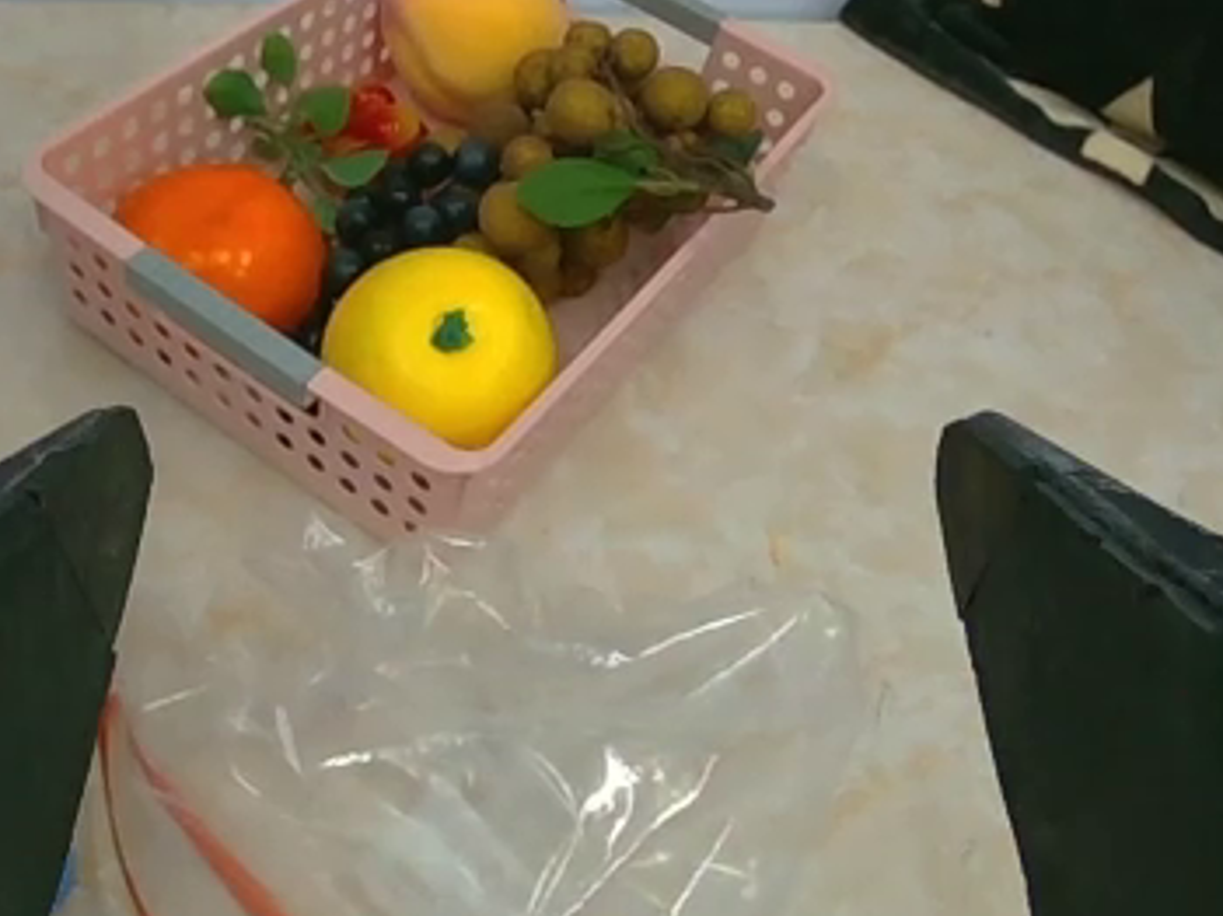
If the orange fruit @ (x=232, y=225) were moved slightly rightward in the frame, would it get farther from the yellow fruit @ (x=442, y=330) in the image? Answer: no
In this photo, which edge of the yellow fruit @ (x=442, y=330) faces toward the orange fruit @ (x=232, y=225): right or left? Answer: left
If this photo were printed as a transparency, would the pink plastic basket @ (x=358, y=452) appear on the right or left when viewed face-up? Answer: left
